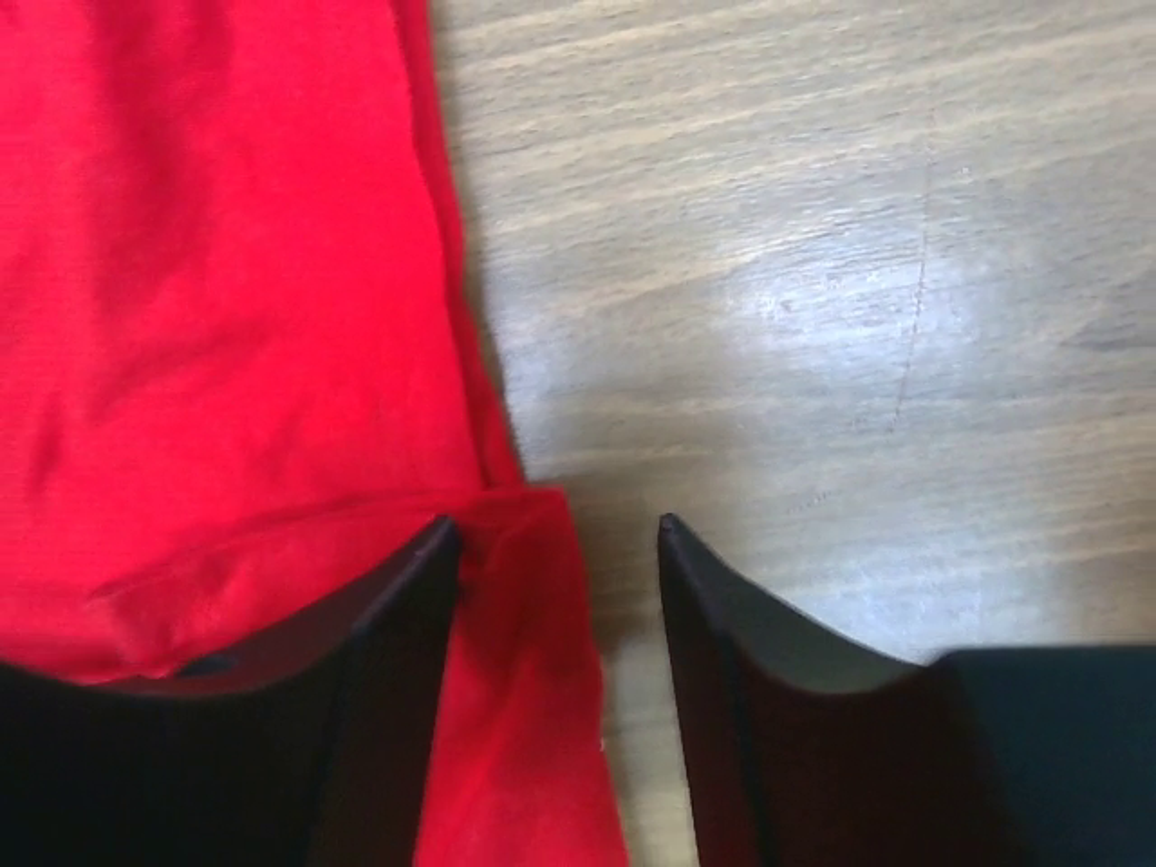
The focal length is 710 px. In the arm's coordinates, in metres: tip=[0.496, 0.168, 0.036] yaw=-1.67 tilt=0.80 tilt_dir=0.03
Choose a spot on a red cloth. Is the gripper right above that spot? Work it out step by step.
Red cloth: at (246, 392)
Spot straight below the gripper: (562, 520)
Error right in the picture ≈ -0.072 m
Error up in the picture ≈ 0.029 m
Picture right, in the arm's axes = (cos(yaw), sin(yaw)) = (cos(-1.67), sin(-1.67)) = (-0.099, -0.995)
Picture up, in the arm's axes = (-sin(yaw), cos(yaw)) = (0.995, -0.099)
Move = error right · picture right + error up · picture up = -0.072 · (-0.099, -0.995) + 0.029 · (0.995, -0.099) = (0.036, 0.069) m
Goal = tip + move = (0.496, 0.168) + (0.036, 0.069) = (0.532, 0.237) m
Distance to move = √(0.036² + 0.069²) = 0.078 m
Lined up (within 0.02 m)? 0.078 ≥ 0.02, so no
